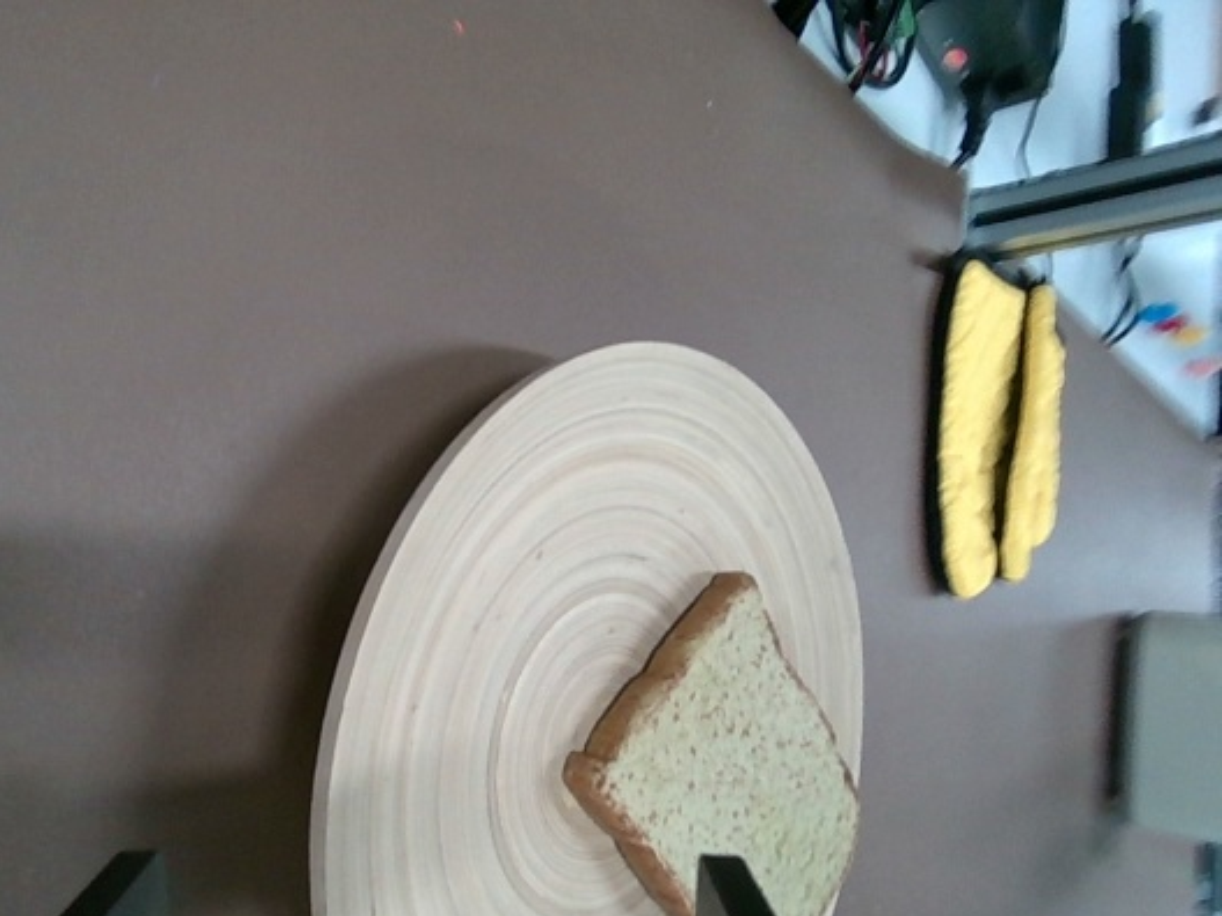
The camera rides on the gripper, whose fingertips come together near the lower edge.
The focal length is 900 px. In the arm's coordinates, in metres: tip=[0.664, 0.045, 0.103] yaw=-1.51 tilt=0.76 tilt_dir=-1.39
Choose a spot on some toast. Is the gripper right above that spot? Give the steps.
Toast: at (724, 752)
Where the gripper would land: (179, 800)
Error right in the image: about 0.214 m
Error up in the image: about -0.017 m (as if seen from straight overhead; perspective puts the point's pixel above the landing spot)
Image right, in the arm's axes = (cos(yaw), sin(yaw)) = (cos(-1.51), sin(-1.51)) = (0.061, -0.998)
Image up, in the arm's axes = (-sin(yaw), cos(yaw)) = (0.998, 0.061)
Move = error right * image right + error up * image up = 0.214 * (0.061, -0.998) + (-0.017) * (0.998, 0.061) = (-0.004, -0.215) m
Goal = tip + move = (0.664, 0.045) + (-0.004, -0.215) = (0.660, -0.170) m
Distance to move = sqrt((-0.004)^2 + (-0.215)^2) = 0.215 m
Lined up (within 0.02 m)? 0.215 >= 0.02, so no
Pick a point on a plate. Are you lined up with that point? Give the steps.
Plate: at (481, 743)
Where the gripper would land: (179, 800)
Error right in the image: about 0.097 m
Error up in the image: about 0.002 m
Image right, in the arm's axes = (cos(yaw), sin(yaw)) = (cos(-1.51), sin(-1.51)) = (0.061, -0.998)
Image up, in the arm's axes = (-sin(yaw), cos(yaw)) = (0.998, 0.061)
Move = error right * image right + error up * image up = 0.097 * (0.061, -0.998) + 0.002 * (0.998, 0.061) = (0.008, -0.097) m
Goal = tip + move = (0.664, 0.045) + (0.008, -0.097) = (0.672, -0.052) m
Distance to move = sqrt(0.008^2 + (-0.097)^2) = 0.097 m
Lined up (within 0.02 m)? 0.097 >= 0.02, so no
